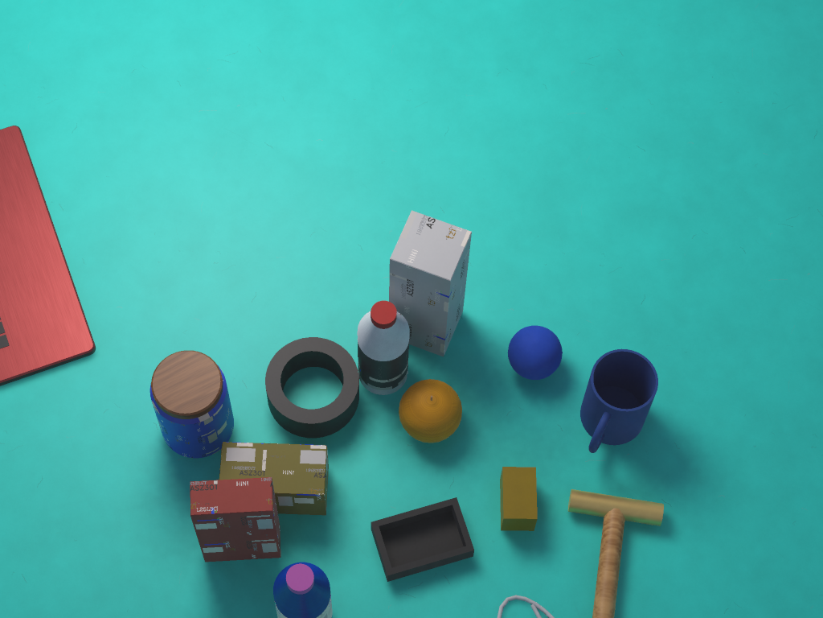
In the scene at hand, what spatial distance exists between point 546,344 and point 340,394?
0.838 feet

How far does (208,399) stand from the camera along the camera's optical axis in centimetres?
188.7

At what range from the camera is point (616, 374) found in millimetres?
2015

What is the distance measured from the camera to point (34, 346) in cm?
204.7

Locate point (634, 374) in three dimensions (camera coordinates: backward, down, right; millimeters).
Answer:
(-1998, 79, 269)

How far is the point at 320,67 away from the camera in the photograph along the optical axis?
7.365ft

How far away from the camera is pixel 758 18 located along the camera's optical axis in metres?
2.29

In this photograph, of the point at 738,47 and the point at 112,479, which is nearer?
the point at 112,479

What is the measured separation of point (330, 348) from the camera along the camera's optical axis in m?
2.01

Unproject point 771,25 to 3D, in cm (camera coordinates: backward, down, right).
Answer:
(-229.0, -39.1, 49.6)

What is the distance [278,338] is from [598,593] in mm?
505

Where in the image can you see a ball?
(534, 352)

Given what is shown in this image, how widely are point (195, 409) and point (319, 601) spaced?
0.858 ft

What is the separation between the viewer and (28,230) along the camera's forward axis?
6.942 ft

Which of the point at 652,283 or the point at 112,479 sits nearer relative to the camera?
the point at 112,479

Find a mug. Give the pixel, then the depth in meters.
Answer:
[620, 389], 2.046 meters

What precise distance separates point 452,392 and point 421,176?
337 millimetres

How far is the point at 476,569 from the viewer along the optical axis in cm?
194.9

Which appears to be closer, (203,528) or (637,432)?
(203,528)
